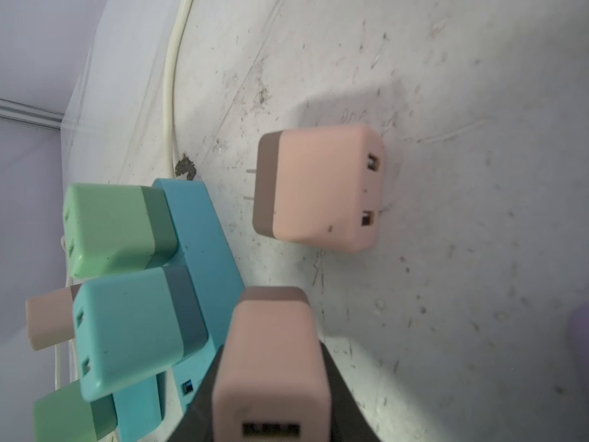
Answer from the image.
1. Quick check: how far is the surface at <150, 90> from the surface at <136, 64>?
5.1 cm
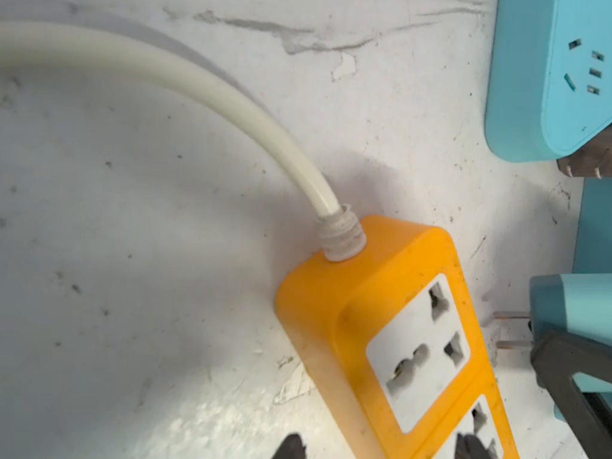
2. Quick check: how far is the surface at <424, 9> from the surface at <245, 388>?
13.4 cm
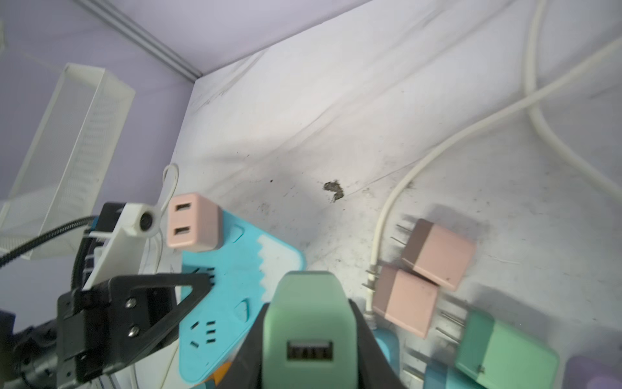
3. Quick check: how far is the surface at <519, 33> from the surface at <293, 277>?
29.1 cm
